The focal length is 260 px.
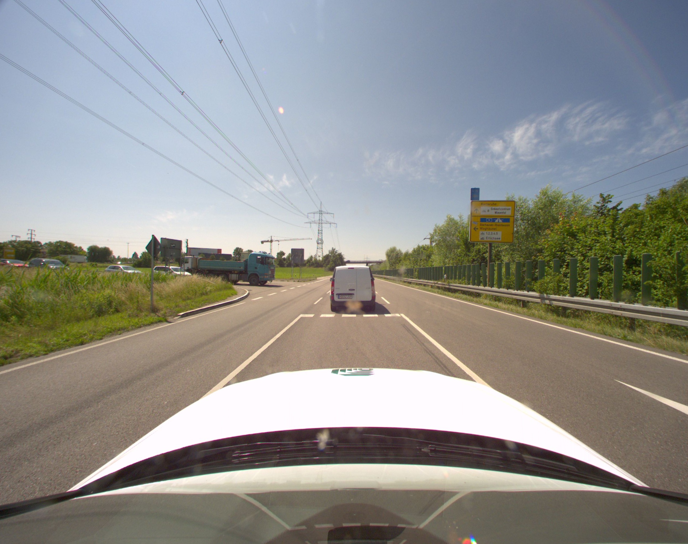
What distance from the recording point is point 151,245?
8.82 m

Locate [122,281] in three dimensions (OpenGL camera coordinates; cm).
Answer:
(-997, -48, -1132)

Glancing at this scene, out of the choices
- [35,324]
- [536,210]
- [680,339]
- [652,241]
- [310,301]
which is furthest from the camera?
[536,210]

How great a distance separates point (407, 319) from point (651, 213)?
9690mm

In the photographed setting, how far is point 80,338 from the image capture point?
5782 mm

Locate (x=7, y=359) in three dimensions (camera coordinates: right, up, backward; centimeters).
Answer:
(-607, -155, -457)

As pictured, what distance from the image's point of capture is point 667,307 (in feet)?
18.6

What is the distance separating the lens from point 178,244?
2324 cm

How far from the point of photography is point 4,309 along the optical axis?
6878 millimetres

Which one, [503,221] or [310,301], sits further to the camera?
[503,221]

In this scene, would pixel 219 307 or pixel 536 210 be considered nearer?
pixel 219 307

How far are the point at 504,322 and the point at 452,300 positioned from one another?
19.1 ft

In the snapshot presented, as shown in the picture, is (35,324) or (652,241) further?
(652,241)

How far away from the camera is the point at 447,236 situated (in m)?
26.7

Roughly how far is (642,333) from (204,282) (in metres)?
18.6

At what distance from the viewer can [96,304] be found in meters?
8.76

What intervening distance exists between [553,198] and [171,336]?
61.7 ft

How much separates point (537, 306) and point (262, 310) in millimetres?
10664

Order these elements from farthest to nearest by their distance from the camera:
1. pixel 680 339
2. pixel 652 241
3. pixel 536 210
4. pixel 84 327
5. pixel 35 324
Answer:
pixel 536 210
pixel 652 241
pixel 35 324
pixel 84 327
pixel 680 339

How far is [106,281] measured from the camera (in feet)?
35.0

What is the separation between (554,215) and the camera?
1399cm

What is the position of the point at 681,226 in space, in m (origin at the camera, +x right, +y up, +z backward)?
(10.13, 1.32, -7.83)

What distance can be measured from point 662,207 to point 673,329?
559cm
